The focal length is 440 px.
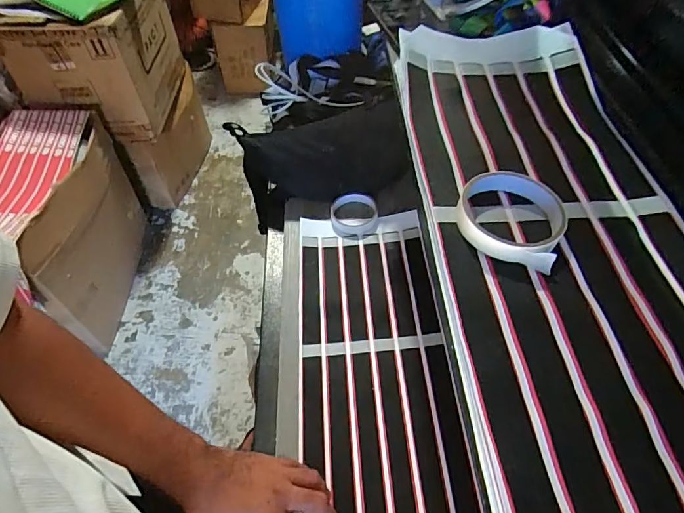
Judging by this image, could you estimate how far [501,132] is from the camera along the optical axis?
0.48 meters

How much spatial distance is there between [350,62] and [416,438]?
2.442ft

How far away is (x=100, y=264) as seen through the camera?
4.980 ft

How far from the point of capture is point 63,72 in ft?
4.63

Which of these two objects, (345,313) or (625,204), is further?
(345,313)

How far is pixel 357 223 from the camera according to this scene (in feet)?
2.54

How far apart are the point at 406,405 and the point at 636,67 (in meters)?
0.50

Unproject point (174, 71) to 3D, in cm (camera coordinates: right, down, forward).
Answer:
(-68.1, -75.2, 178.2)

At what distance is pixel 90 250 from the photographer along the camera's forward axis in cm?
145.9

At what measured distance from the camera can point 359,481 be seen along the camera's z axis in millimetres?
535

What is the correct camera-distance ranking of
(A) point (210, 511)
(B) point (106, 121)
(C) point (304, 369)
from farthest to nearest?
1. (B) point (106, 121)
2. (C) point (304, 369)
3. (A) point (210, 511)

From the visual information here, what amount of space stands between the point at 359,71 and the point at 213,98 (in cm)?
178.3

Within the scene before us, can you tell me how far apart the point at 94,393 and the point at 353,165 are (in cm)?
53.7

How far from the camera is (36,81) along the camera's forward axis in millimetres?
1450

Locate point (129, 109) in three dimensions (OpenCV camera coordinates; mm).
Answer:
(-726, -501, 1500)

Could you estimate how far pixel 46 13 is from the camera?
1335 mm

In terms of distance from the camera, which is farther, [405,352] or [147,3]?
[147,3]

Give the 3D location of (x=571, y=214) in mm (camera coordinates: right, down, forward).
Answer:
(197, -36, 377)

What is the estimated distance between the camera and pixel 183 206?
1.97m

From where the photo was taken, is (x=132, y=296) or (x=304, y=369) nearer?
(x=304, y=369)

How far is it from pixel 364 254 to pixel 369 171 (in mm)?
156

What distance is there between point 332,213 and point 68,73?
1189 millimetres

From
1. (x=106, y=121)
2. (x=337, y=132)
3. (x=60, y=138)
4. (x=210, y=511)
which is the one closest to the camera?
(x=210, y=511)
